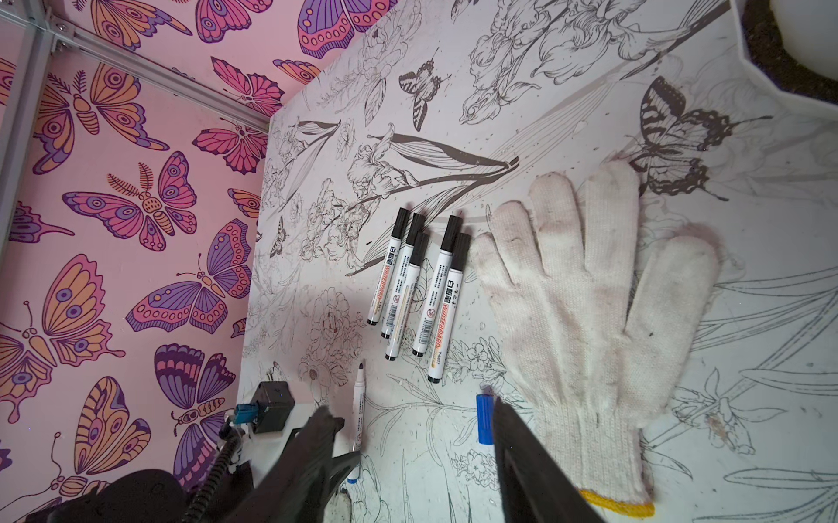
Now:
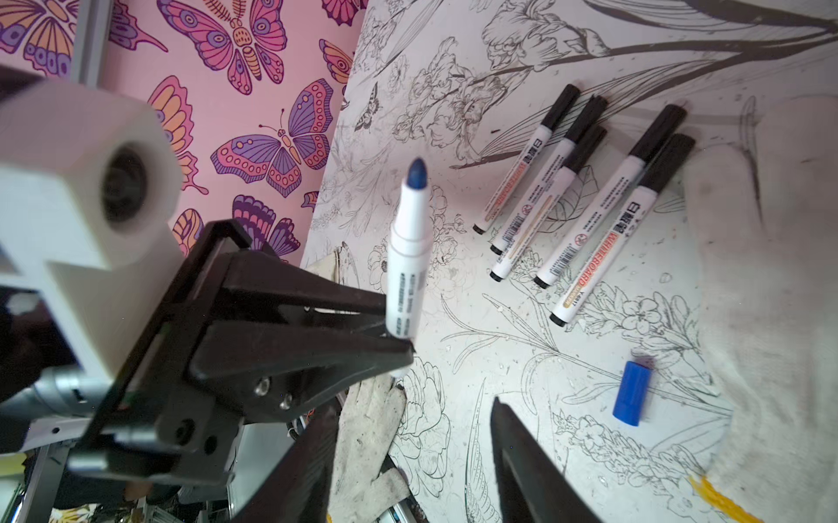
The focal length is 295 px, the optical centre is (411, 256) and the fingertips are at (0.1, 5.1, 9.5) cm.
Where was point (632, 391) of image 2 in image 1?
[483, 418]
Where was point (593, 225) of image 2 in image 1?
[435, 300]
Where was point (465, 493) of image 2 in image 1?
out of view
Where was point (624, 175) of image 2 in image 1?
[441, 263]
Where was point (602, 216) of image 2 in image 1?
[438, 293]
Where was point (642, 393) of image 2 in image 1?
[489, 416]
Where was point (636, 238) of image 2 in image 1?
[461, 302]
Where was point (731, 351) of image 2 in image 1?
[517, 367]
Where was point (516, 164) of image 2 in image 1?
[383, 266]
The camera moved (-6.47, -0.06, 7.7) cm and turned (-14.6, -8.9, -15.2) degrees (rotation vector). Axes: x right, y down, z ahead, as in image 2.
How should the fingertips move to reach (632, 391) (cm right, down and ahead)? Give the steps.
Same point in image 1: (483, 418)
Lens distortion: small
With the camera's turn undone = (483, 418) rotated by (14.6, 8.9, 15.2) degrees = (490, 353)
Parallax in x = 490 − 632 = -142 px
Pixels from centre = 490 − 411 = 79 px
Depth = (focal length × move right − pixels from centre × move ahead) / parallax = (295 × (-6.47) − 79 × 7.7) / (-142) = (-1908.65 − 608.3) / (-142) = -2516.95 / (-142) = 17.7 cm
Right of the camera ≈ 13.3 cm
Down from the camera ≈ 7.6 cm
From the fingertips = (right, down, depth) − fingertips = (13.3, 7.6, 17.7) − (0.1, 5.1, 9.5) = (13.2, 2.5, 8.2) cm
Would the fingertips close on that exact spot? no
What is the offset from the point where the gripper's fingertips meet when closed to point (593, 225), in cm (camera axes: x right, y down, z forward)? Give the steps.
Same point in image 1: (435, 300)
Lens distortion: small
With the camera's turn undone = (435, 300) rotated by (14.6, 8.9, 15.2) degrees = (479, 236)
Parallax in x = 479 − 593 = -114 px
Pixels from centre = 479 − 411 = 68 px
Depth = (focal length × move right − pixels from centre × move ahead) / parallax = (295 × (-6.47) − 68 × 7.7) / (-114) = (-1908.65 − 523.6) / (-114) = -2432.25 / (-114) = 21.3 cm
Right of the camera ≈ 13.2 cm
Down from the camera ≈ -2.1 cm
From the fingertips = (right, down, depth) − fingertips = (13.2, -2.1, 21.3) − (0.1, 5.1, 9.5) = (13.1, -7.2, 11.8) cm
Would the fingertips close on that exact spot? no
